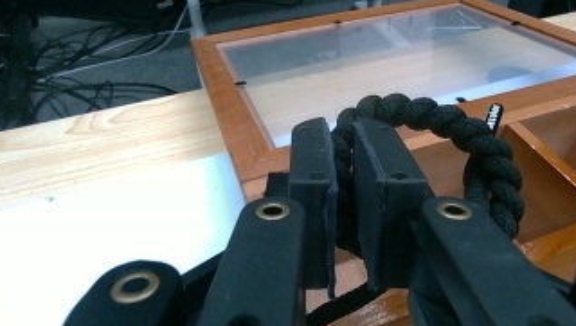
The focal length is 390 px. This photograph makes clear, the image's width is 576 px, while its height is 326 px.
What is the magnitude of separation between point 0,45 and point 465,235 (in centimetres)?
174.4

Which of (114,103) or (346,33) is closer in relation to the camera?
(346,33)

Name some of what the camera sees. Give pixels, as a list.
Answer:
- black braided cord bracelet (472, 139)

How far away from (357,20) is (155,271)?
1.024ft

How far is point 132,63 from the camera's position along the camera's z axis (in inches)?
62.10

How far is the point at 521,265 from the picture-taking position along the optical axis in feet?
0.192

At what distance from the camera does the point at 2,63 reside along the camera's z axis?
1.351 meters

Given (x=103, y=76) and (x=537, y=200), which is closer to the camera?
(x=537, y=200)

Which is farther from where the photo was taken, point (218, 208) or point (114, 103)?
point (114, 103)

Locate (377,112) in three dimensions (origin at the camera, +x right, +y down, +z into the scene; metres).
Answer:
(0.029, -0.016, 0.124)

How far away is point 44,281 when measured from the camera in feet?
0.632

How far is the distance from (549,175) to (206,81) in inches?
7.64

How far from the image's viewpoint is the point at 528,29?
0.931ft

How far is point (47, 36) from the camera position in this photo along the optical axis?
1.734 m

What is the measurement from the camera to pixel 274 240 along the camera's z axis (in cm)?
6.8

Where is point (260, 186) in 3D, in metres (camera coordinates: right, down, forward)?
(-0.011, 0.009, 0.158)

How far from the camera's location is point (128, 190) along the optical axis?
0.231 m

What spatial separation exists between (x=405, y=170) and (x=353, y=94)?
0.509 feet
